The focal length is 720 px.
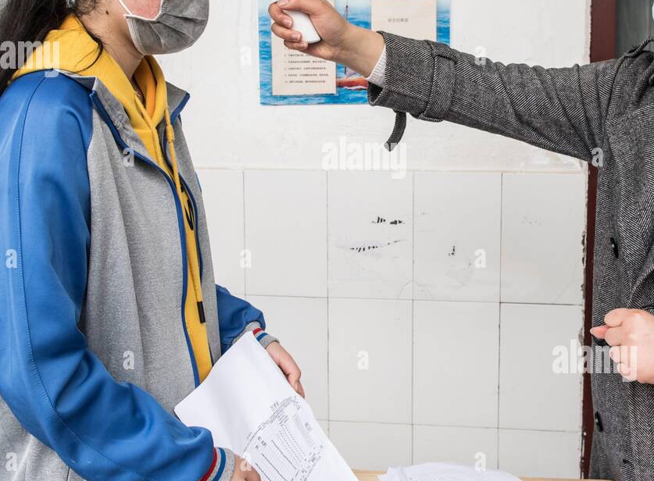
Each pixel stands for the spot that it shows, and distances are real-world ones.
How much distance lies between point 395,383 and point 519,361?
0.38m

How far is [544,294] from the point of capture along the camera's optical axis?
6.90 feet

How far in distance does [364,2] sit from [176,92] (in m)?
0.93

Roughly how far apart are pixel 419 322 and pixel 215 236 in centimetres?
69

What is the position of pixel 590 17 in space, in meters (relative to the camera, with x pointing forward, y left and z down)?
(1.99, -0.76, -0.64)

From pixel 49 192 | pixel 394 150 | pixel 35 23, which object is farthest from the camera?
pixel 394 150

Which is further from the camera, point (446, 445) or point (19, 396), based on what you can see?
point (446, 445)

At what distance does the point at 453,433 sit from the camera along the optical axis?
221 cm

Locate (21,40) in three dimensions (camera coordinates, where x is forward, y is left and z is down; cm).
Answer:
(112, 47, -31)

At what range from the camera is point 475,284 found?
213 cm

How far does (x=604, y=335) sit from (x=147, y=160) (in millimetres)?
739

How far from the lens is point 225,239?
7.42 feet

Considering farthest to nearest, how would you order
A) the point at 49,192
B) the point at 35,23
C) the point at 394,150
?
the point at 394,150, the point at 35,23, the point at 49,192

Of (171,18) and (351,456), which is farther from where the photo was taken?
(351,456)

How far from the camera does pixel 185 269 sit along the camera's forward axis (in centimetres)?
116

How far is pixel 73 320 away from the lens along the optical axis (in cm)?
94

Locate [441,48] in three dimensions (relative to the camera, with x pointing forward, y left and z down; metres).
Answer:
(1.33, -0.22, -0.36)

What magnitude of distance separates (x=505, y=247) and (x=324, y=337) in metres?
0.62

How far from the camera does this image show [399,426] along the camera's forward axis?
7.38 feet

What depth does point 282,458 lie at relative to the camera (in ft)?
3.81

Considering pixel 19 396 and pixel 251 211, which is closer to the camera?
pixel 19 396

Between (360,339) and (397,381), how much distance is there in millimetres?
172

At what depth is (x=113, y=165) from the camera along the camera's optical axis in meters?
1.04
